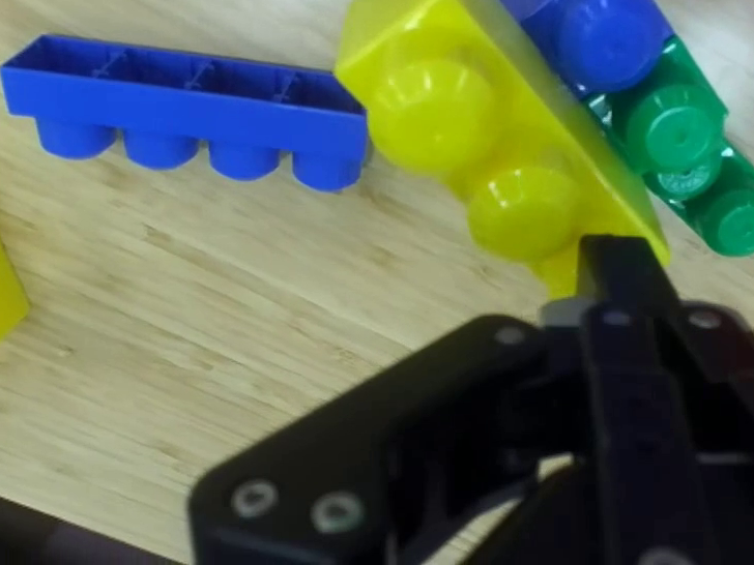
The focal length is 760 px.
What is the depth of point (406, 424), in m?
0.098
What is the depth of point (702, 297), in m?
0.338
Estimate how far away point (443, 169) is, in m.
0.170
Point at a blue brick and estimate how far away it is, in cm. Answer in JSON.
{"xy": [186, 100], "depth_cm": 28.0}
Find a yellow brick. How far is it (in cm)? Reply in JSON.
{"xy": [489, 119], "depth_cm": 16.6}
